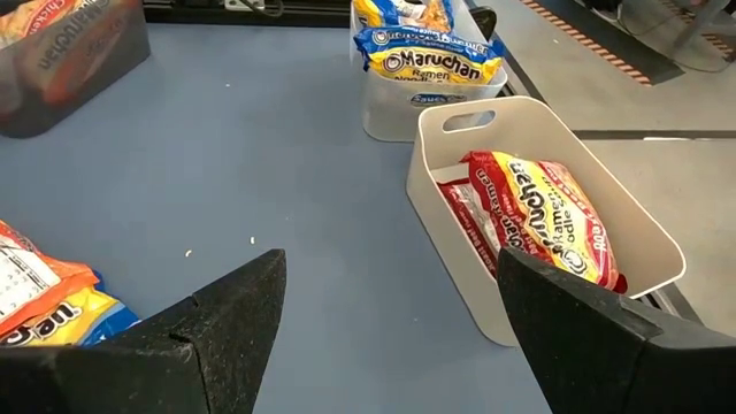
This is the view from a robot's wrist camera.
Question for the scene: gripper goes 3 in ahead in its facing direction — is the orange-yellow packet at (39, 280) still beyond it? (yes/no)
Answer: yes
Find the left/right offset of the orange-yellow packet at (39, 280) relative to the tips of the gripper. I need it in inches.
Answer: left by 8.5 in
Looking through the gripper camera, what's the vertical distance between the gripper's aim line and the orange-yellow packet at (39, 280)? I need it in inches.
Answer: down by 2.8 in
